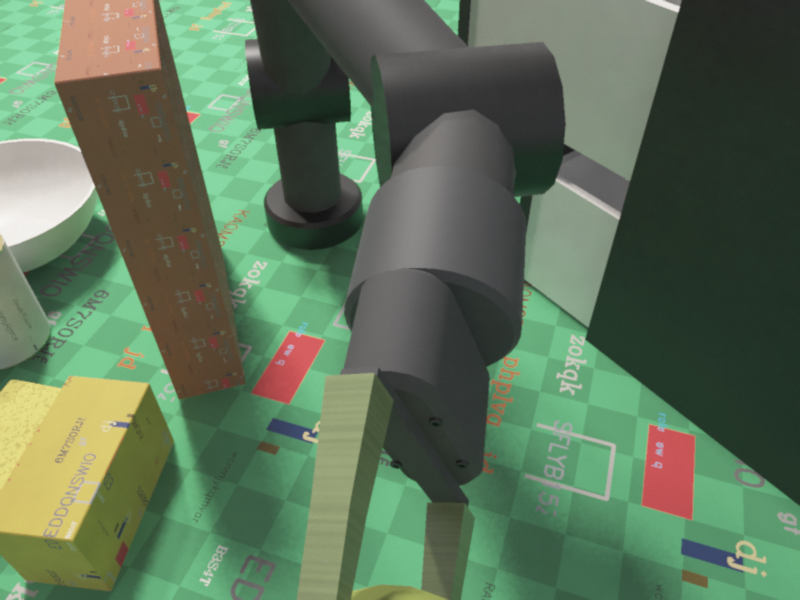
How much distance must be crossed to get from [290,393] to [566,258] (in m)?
0.267

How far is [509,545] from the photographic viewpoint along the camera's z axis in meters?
0.468

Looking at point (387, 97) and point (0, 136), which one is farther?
point (0, 136)

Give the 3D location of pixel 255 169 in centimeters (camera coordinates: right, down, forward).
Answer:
(-17.3, -15.6, 80.0)

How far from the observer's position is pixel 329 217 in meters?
0.676

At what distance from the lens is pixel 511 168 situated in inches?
12.43

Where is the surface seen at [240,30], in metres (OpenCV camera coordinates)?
(-0.259, -0.437, 1.084)

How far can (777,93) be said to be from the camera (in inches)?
14.65

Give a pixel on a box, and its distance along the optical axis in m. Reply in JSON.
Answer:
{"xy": [84, 483], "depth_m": 0.420}

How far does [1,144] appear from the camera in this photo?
2.354ft

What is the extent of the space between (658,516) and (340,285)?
346mm

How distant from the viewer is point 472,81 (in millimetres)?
318

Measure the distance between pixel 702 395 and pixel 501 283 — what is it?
0.335 m

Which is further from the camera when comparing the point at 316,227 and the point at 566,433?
the point at 316,227

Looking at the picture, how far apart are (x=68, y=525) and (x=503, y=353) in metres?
0.292

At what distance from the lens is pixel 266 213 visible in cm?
69.1

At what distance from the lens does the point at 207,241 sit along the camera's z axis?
45.8 cm

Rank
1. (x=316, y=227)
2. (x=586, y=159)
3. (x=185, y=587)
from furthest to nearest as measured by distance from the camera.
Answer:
(x=316, y=227) → (x=586, y=159) → (x=185, y=587)
